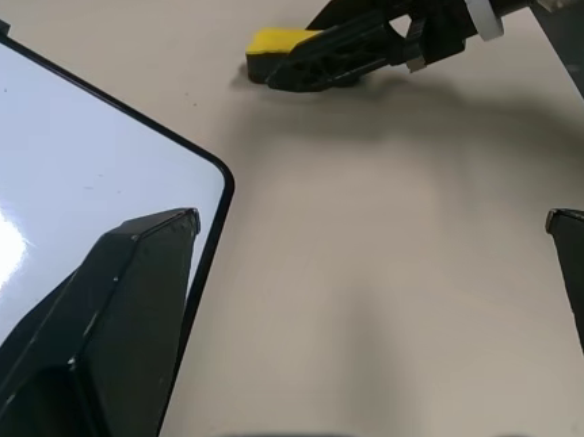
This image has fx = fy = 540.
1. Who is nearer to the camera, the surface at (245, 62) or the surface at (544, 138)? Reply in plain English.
The surface at (544, 138) sits closer.
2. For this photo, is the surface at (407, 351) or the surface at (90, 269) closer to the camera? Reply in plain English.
Should be the surface at (90, 269).
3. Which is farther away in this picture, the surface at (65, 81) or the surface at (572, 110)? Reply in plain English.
The surface at (572, 110).
